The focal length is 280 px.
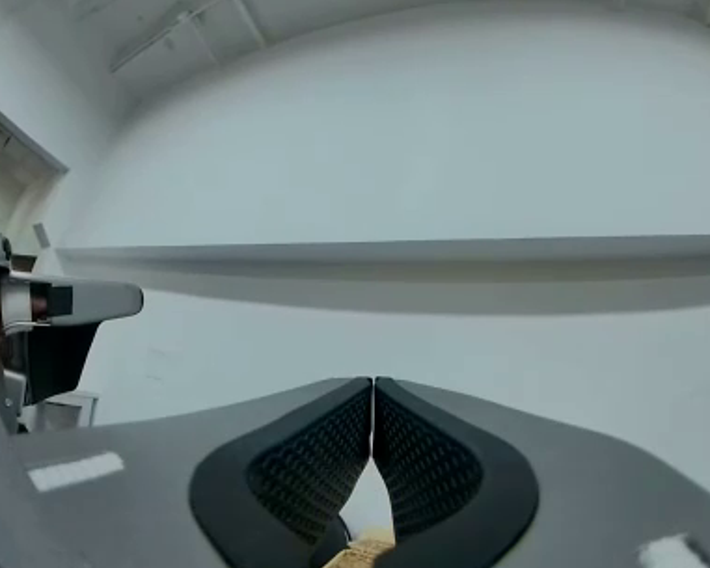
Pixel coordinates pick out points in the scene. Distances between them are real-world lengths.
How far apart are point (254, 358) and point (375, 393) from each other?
3.002ft

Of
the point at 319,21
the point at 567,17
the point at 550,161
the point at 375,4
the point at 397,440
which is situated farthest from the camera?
the point at 319,21

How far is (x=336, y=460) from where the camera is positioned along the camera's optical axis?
94 mm

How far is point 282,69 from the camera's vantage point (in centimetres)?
129.9

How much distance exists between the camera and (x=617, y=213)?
530mm

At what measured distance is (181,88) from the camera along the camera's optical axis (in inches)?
69.56

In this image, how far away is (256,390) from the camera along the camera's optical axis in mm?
885

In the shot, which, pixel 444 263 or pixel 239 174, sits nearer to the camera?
pixel 444 263

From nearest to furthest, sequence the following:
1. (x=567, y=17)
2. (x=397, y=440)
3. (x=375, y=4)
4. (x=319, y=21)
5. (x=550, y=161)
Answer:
1. (x=397, y=440)
2. (x=550, y=161)
3. (x=567, y=17)
4. (x=375, y=4)
5. (x=319, y=21)

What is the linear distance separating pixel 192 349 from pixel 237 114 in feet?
3.738

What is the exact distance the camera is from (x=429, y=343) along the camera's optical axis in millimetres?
764

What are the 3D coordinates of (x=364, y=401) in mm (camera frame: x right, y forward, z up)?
(3, 104, -45)

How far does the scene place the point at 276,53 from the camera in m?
1.431

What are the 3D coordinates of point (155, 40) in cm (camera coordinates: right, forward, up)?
(-161.8, 146.5, 182.0)

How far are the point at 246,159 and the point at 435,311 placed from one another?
3.094 feet

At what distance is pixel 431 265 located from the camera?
834 mm

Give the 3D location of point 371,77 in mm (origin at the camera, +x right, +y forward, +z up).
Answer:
(59, 1013, 884)

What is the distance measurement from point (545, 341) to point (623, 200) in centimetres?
43.9

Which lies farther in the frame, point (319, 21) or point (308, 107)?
point (319, 21)

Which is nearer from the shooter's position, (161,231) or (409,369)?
(409,369)

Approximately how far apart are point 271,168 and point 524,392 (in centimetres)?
109.4

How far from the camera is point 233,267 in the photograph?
3.583 ft

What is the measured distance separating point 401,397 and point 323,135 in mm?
1060
